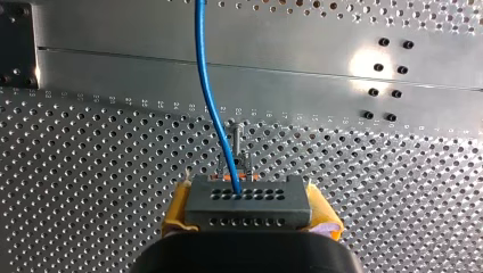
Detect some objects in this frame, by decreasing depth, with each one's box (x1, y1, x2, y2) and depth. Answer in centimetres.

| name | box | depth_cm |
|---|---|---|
| silver metal part | [0, 0, 483, 273] | 43.9 |
| black screw | [398, 66, 408, 74] | 42.2 |
| black screw | [0, 75, 10, 84] | 41.9 |
| black metal plate | [0, 2, 38, 89] | 40.8 |
| black screw | [15, 8, 30, 17] | 39.6 |

